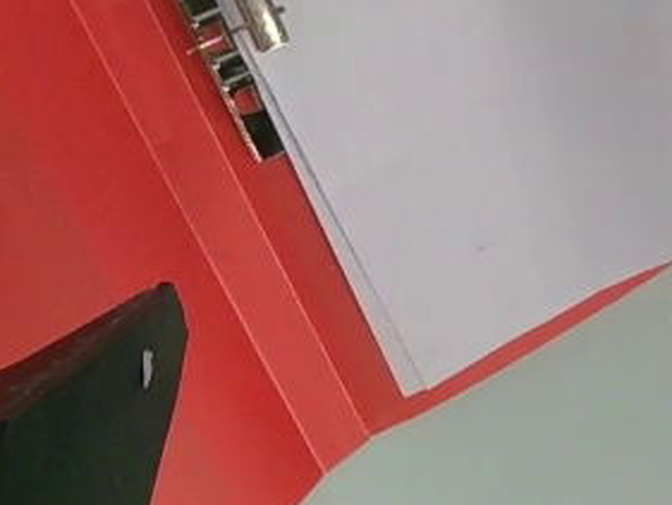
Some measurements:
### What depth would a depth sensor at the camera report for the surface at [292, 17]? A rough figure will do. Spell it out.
Thirty-one centimetres.

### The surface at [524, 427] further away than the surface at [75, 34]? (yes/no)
Yes.

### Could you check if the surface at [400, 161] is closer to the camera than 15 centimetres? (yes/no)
No.

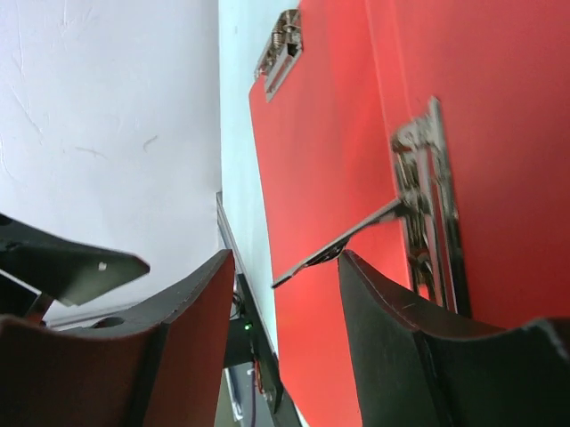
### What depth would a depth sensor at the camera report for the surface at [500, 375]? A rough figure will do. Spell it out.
Four centimetres.

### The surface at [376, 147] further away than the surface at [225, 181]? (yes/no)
No.

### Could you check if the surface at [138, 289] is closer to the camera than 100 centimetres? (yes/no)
Yes.

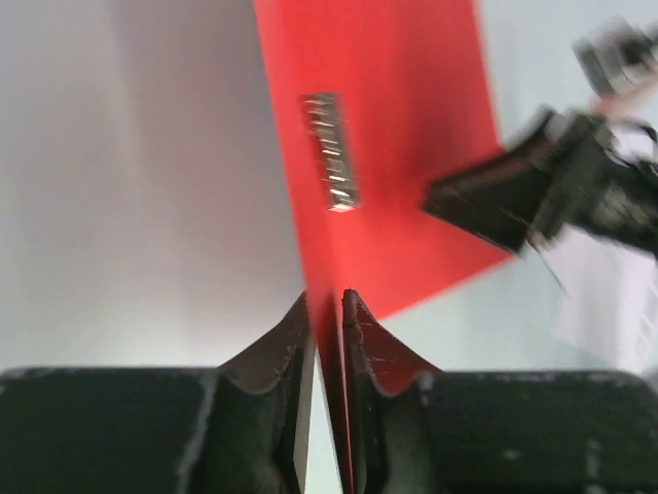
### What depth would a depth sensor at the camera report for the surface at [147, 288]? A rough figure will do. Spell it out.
Twenty-eight centimetres.

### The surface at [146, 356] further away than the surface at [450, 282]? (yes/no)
No.

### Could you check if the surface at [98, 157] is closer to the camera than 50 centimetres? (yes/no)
Yes.

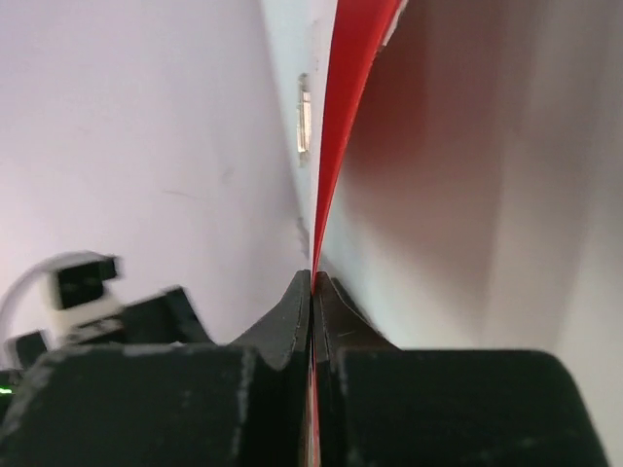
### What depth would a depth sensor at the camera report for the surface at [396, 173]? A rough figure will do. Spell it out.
Twenty-nine centimetres.

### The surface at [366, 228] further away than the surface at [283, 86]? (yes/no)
No.

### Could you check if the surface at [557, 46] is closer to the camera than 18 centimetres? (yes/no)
Yes.

